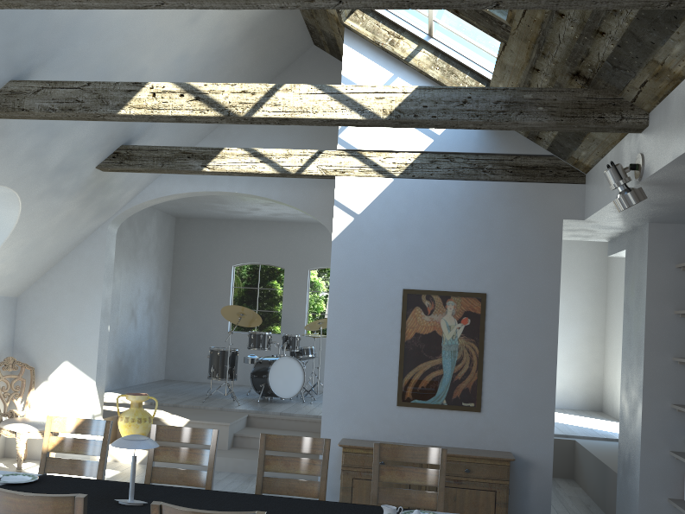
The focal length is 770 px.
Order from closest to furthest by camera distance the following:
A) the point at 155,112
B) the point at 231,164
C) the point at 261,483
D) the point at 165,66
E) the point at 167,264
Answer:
the point at 261,483 → the point at 155,112 → the point at 165,66 → the point at 231,164 → the point at 167,264

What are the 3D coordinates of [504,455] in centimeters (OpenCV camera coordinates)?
(136, 168, 646)

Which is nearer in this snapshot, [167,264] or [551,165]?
[551,165]

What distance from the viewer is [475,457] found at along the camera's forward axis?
6.35 metres

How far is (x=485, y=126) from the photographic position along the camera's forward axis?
16.7 feet

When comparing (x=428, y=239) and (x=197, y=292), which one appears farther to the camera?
(x=197, y=292)

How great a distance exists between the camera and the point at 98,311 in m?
8.54

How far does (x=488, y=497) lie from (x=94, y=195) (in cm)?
484

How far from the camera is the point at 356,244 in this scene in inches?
275

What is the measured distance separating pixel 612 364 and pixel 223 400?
6130mm

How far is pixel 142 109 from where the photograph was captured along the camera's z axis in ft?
17.2

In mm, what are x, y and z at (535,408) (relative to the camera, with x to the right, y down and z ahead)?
(1675, 1317, 6689)

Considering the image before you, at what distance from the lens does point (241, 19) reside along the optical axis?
6.94m

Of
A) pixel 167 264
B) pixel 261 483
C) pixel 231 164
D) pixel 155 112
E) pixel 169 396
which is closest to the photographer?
pixel 261 483

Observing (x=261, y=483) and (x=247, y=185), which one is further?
(x=247, y=185)

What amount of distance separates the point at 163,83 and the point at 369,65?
245cm

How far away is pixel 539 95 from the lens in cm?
496

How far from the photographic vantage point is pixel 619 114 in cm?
489

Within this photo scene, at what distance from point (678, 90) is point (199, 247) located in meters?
10.5

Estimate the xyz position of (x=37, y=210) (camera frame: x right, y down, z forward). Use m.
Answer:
(-2.92, -0.45, 7.27)

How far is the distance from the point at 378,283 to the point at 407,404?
1108 mm

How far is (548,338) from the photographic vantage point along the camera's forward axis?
6.73 m

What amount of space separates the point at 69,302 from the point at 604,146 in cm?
590
